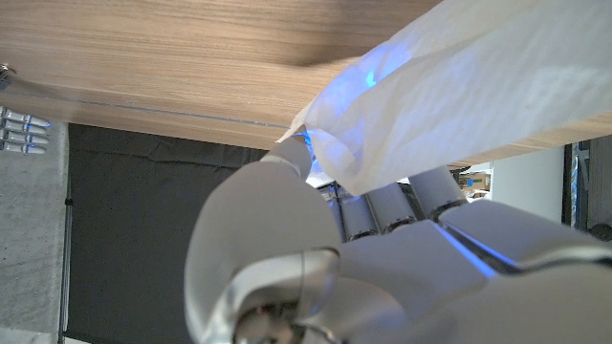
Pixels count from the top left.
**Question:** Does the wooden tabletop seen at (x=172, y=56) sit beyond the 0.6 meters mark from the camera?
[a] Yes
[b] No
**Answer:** [b] No

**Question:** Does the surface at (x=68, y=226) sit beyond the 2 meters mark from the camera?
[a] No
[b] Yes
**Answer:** [a] No

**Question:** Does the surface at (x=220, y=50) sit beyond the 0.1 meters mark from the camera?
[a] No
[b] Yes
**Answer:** [b] Yes

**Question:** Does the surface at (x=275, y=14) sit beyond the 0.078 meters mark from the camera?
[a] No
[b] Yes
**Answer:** [b] Yes

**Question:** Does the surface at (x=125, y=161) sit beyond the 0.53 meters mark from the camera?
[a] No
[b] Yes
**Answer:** [b] Yes

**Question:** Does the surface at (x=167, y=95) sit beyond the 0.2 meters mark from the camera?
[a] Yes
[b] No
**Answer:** [a] Yes

